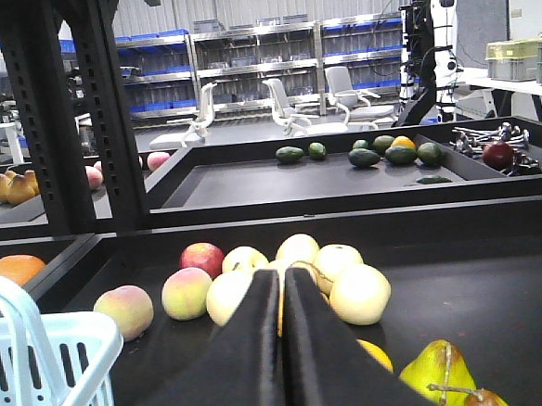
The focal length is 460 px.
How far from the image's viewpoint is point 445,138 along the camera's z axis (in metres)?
1.586

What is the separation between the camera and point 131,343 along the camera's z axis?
65.1 cm

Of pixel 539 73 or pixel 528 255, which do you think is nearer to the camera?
pixel 528 255

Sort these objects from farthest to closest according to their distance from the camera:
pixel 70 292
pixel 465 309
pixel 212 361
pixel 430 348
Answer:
pixel 70 292
pixel 465 309
pixel 430 348
pixel 212 361

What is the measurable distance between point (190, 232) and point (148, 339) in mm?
243

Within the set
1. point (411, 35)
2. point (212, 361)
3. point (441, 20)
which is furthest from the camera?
point (411, 35)

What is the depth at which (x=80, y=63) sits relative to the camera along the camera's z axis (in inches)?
31.88

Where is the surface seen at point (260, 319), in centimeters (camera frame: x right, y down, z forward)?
(-0.2, 2.3, 8.9)

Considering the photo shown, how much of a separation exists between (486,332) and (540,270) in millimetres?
207

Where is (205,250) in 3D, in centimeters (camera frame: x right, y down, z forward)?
(-10.9, 8.0, 77.0)

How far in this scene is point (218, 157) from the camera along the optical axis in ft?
5.382

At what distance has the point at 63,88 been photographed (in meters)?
0.884

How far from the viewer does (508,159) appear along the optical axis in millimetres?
1186

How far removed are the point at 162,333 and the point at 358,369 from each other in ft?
2.102

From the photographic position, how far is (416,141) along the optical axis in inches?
61.34

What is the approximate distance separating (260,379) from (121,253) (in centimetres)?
85.0

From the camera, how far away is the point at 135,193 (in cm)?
90.1

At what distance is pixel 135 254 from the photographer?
2.877ft

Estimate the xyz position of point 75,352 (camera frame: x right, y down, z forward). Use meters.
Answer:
(-0.178, 0.137, 0.431)

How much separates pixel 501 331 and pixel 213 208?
56.8 cm

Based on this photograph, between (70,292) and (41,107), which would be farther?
(41,107)

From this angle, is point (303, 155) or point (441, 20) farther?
point (441, 20)

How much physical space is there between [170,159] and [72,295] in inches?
30.06
